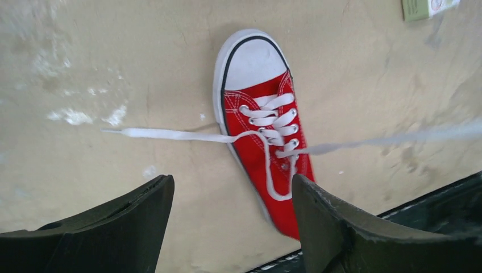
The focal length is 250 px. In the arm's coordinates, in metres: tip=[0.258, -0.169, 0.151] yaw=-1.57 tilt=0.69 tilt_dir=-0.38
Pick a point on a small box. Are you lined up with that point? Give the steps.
Small box: pixel (415, 11)
Going straight down, the gripper lands at: (201, 137)
Gap right in the picture ≈ 0.265 m
Gap up in the picture ≈ 0.150 m
Picture right, in the arm's axes = (cos(yaw), sin(yaw)) = (cos(-1.57), sin(-1.57)) = (0.001, -1.000)
Picture up, in the arm's axes = (-sin(yaw), cos(yaw)) = (1.000, 0.001)
Move = gap right × picture right + gap up × picture up = 0.265 × (0.001, -1.000) + 0.150 × (1.000, 0.001) = (0.150, -0.265) m
Goal = tip + move = (0.258, -0.169) + (0.150, -0.265) = (0.408, -0.434) m
Distance to move = √(0.150² + (-0.265)²) = 0.305 m
Lined up (within 0.02 m)? 0.305 ≥ 0.02, so no
